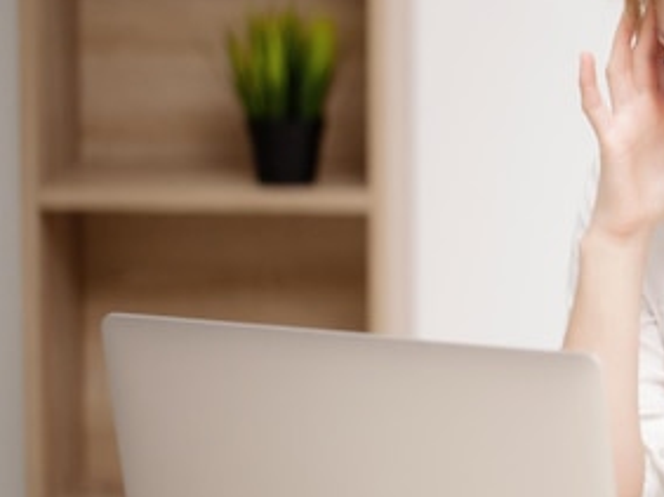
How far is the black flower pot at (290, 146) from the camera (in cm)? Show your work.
Endpoints: (247, 128), (323, 128)
Actual size ≈ 9.5 cm
Apparent size = 323 - 247 = 76 px
Focal length ≈ 3680 px
Depth = focal length * actual size / apparent size = 3680 * 9.5 / 76 = 460.0 cm
